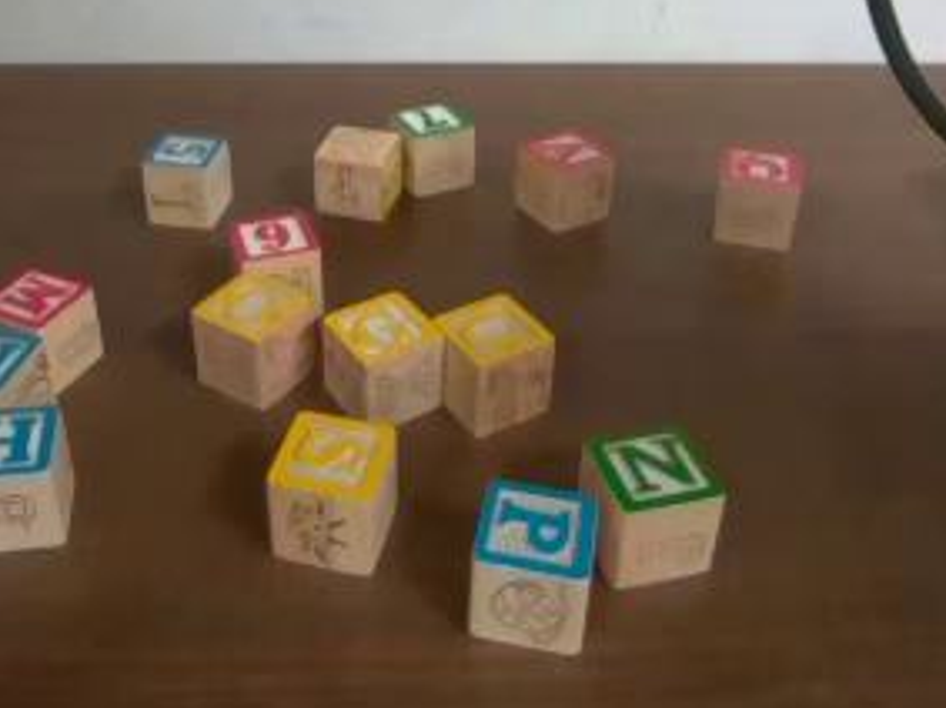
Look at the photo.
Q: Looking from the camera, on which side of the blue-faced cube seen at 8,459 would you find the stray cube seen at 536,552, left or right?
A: right
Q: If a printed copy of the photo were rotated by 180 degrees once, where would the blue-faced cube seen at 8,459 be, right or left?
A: right
